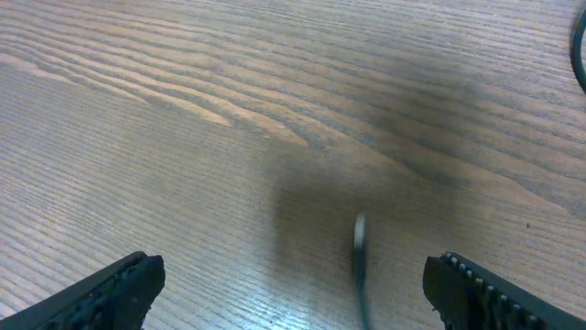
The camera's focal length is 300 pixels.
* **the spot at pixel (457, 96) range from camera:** 0.204m
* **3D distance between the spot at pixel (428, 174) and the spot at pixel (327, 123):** 0.075m
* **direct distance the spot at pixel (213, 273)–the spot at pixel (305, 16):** 0.210m
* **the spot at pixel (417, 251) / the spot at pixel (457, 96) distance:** 0.110m
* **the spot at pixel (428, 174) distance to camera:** 0.190m
